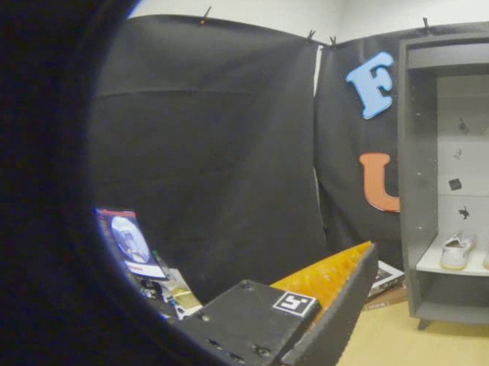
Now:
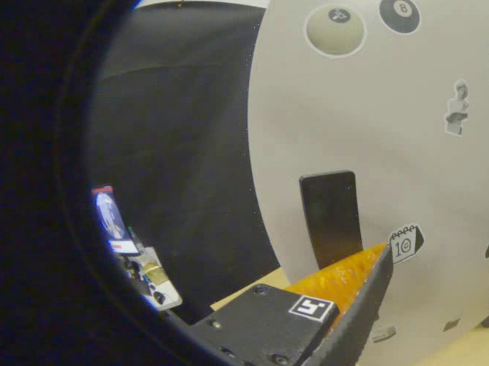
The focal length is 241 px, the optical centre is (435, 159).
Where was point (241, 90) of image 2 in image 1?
[276, 119]
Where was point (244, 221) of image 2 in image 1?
[279, 251]
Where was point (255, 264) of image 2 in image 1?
hidden
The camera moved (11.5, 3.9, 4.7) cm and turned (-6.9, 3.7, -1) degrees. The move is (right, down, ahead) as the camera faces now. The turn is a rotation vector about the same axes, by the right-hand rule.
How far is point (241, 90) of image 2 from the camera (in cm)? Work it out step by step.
Match in image 1: (276, 119)
Lens distortion: too large to triangulate
Depth ≈ 82.5 cm
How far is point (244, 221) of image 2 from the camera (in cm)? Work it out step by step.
Match in image 1: (279, 251)
Lens distortion: too large to triangulate
Depth ≈ 87.8 cm
